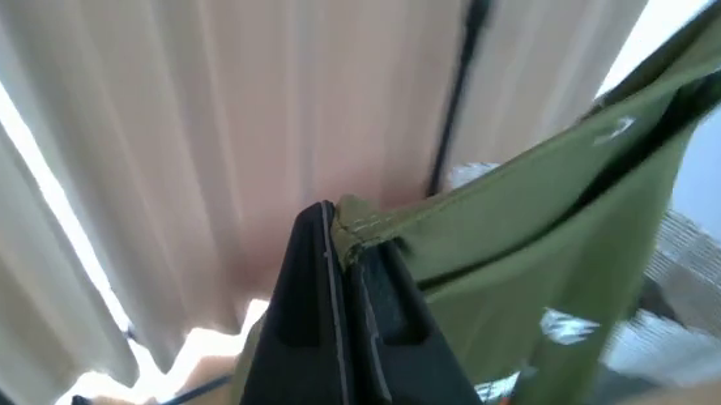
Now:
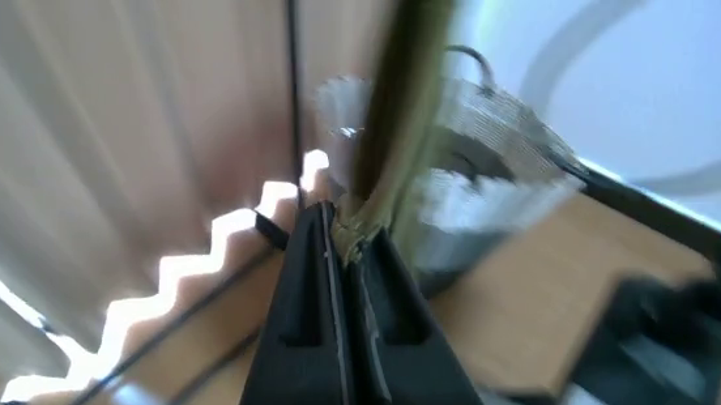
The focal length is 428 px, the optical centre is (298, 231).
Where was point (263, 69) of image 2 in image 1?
[404, 138]
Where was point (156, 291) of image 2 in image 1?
[237, 332]
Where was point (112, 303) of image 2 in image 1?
[194, 329]
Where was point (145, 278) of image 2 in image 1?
[231, 315]
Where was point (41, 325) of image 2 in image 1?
[125, 330]
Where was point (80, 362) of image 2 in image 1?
[147, 377]
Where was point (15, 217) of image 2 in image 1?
[138, 222]
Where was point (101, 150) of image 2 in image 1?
[231, 180]
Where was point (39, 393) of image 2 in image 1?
[104, 396]
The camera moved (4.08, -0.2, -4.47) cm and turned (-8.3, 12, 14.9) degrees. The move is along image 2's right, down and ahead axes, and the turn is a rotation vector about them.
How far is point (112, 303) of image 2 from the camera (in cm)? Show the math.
Same point in image 1: (194, 329)
Lens distortion: small
Corrected for the turn = (194, 329) rotated by (8.3, -12, -14.9) degrees = (121, 307)
Parallax in x = 121 − 112 = 9 px, too small to triangulate
Depth by eye ≈ 103.7 cm
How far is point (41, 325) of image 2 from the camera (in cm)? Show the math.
Same point in image 1: (125, 330)
Lens distortion: small
Corrected for the turn = (125, 330) rotated by (8.3, -12, -14.9) degrees = (45, 330)
Parallax in y = 330 − 325 = 5 px, too small to triangulate
Depth by eye ≈ 86.9 cm
